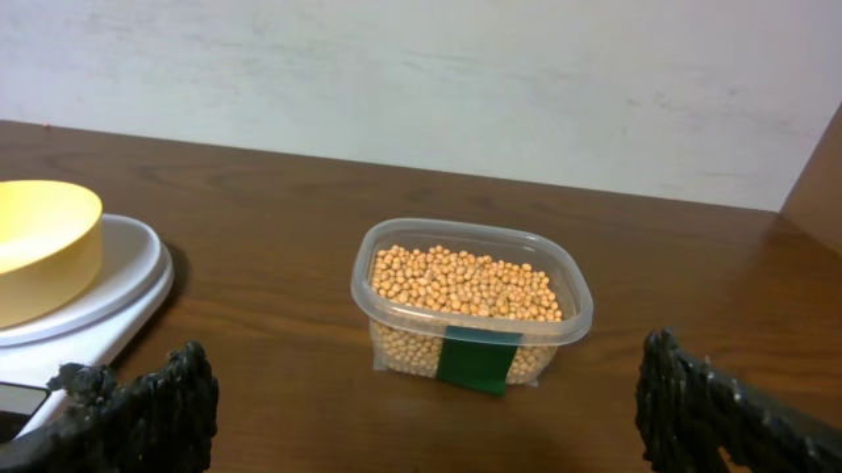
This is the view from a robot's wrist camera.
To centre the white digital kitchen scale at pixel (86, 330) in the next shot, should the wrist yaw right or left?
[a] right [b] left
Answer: [b] left
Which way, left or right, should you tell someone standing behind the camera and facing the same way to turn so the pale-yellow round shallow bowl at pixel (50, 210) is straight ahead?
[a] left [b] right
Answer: [a] left
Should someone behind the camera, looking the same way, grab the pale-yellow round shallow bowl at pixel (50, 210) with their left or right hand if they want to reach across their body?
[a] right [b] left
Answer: [a] right
